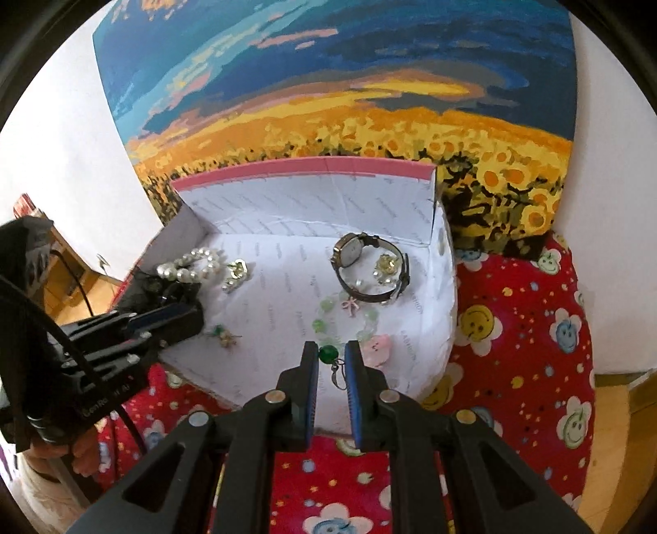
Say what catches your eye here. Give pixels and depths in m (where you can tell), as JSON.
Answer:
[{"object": "wooden floor", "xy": [612, 431]}, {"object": "sunflower painting", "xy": [329, 103], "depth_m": 0.146}, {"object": "green bracelet", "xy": [345, 321]}, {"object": "red cloth", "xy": [526, 329], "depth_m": 0.142}]

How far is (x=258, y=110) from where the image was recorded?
163 millimetres

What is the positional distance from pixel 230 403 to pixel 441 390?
0.469ft

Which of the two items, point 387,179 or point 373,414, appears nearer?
point 373,414

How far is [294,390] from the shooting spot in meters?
0.08

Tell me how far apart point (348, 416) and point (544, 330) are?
0.16 m

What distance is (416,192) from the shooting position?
15.6cm

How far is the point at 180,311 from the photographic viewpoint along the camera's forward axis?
0.17 meters

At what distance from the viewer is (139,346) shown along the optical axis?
0.367ft

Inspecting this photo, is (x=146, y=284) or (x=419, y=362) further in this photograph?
(x=146, y=284)

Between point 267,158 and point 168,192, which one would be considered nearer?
point 267,158

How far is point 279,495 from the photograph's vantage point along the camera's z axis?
116 millimetres

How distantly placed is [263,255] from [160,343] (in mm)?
135

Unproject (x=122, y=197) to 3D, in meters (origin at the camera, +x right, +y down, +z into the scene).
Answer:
(-0.476, -0.200, 0.406)

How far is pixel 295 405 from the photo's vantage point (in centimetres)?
7.1

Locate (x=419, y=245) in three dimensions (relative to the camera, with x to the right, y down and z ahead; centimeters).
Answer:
(7.6, -3.4, 20.4)

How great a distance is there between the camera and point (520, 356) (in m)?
0.13

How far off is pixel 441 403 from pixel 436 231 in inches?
4.66
